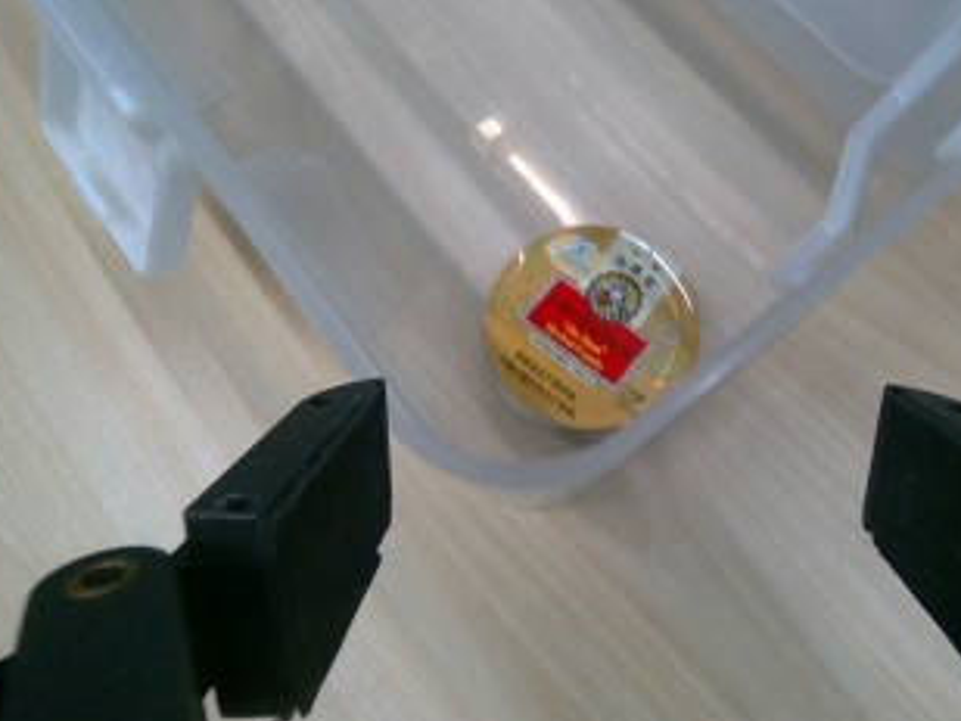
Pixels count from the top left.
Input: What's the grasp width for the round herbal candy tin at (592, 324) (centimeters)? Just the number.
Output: 6.8
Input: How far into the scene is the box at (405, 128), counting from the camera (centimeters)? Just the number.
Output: 26.9
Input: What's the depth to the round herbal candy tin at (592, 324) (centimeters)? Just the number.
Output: 21.5
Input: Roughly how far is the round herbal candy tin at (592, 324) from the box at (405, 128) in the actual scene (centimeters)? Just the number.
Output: 12.1
